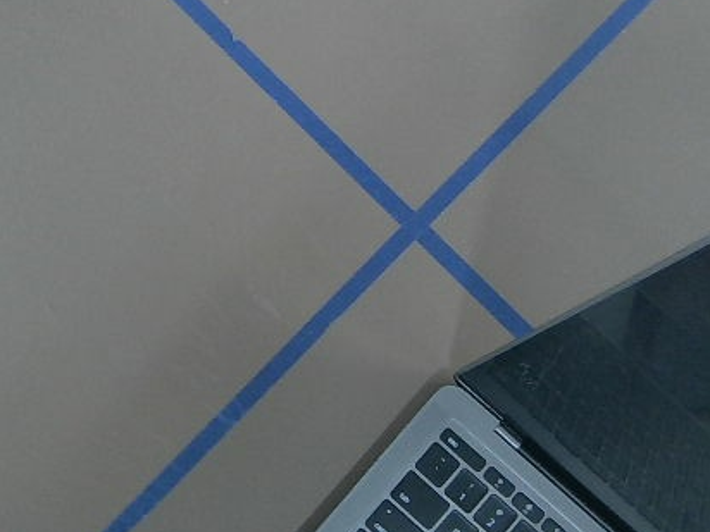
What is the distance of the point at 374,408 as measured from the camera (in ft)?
1.345

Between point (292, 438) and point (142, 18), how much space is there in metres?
0.228

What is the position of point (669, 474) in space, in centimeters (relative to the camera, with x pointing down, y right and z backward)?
(8.9, 13.4, -34.1)

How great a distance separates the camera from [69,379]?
0.412m

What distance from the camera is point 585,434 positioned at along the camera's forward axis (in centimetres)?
36.3

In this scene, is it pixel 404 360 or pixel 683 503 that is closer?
pixel 683 503

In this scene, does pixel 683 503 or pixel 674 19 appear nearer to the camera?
pixel 683 503

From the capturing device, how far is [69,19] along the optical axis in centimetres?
41.0

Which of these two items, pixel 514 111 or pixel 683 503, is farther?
pixel 514 111

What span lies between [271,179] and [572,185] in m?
0.155

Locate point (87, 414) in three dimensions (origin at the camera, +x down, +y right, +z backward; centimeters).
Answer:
(7.4, -13.5, -41.2)

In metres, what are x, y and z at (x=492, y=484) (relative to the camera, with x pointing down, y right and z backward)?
(0.109, 0.068, -0.401)

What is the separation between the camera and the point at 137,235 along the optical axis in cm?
41.1

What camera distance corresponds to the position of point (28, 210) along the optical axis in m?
0.411

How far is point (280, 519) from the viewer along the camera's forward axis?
16.18 inches

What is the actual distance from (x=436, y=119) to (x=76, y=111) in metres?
0.184

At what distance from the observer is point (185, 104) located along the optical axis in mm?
409

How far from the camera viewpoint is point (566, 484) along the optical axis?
0.402 meters

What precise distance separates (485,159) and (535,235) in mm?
47

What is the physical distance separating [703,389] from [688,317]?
0.039 m

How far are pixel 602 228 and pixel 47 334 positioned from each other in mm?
287
